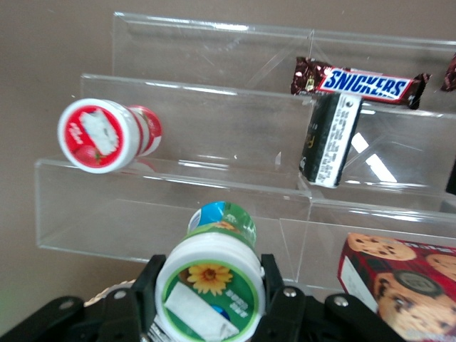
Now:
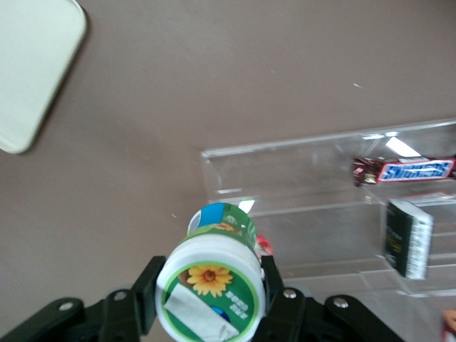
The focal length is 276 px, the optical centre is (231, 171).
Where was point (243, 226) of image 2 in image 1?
moved
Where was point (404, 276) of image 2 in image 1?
[312, 181]
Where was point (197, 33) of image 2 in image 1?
out of view
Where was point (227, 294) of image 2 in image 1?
moved
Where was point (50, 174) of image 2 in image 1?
out of view
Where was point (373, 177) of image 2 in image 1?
[314, 84]
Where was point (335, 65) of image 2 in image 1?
out of view
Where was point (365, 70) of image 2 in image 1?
out of view
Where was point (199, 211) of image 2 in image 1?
moved
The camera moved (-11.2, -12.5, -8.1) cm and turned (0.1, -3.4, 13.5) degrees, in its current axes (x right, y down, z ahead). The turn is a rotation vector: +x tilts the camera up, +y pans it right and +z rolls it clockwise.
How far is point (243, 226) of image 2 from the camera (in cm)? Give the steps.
Match in image 1: it moved, so can't triangulate
Estimated depth ≈ 18.0 cm
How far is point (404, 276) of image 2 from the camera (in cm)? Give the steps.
Match in image 1: (312, 181)
Lens distortion: small
Corrected for the turn = (312, 181) rotated by (-0.1, 3.4, -13.5) degrees = (330, 160)
Shift in y = 160 − 276 = -116 px
Pixels from centre = 160 − 171 = -11 px
Depth = (focal length × move down − pixels from centre × move ahead) / shift = (276 × (-12.5) − (-11) × (-8.1)) / (-116) = (-3450 − 89.1) / (-116) = -3539.1 / (-116) = 30.5 cm
